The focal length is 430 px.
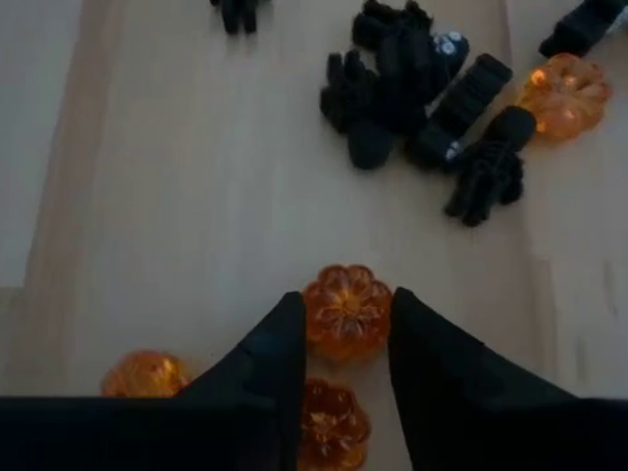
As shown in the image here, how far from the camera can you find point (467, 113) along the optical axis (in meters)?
0.118

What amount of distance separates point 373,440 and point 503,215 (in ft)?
0.231

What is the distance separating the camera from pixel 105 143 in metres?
0.122

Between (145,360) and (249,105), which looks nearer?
(145,360)

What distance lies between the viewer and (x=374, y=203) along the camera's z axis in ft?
0.398

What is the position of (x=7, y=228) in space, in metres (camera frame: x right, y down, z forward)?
(-0.085, -0.002, 0.113)

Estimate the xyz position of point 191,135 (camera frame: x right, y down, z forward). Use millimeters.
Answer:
(-36, -29, 124)

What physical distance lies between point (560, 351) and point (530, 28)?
0.333ft

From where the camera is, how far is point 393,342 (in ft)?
0.308

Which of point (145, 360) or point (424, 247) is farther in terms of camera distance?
point (424, 247)

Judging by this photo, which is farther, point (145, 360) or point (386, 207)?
point (386, 207)

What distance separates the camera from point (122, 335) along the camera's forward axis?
108 mm

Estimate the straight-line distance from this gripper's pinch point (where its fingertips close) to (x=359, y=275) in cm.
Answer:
1.2

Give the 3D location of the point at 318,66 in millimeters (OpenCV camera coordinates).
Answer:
(1, -53, 133)

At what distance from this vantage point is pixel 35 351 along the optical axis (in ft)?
0.345

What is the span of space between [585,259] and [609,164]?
0.103 feet

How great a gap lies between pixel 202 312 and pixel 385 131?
0.069m

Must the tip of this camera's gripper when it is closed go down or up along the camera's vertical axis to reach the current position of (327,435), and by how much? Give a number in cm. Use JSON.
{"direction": "down", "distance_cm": 2.5}

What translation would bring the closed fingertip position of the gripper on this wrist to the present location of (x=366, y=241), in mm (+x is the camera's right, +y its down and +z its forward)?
(8, -17, 9)

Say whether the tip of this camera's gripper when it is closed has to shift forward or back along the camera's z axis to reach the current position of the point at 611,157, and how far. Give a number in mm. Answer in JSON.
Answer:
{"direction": "forward", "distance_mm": 20}

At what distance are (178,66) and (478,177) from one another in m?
0.094

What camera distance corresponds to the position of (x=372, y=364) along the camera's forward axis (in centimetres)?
10.5

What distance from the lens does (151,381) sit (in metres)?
0.095

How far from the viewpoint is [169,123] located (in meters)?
0.125

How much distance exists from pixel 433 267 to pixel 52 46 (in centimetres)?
13.3
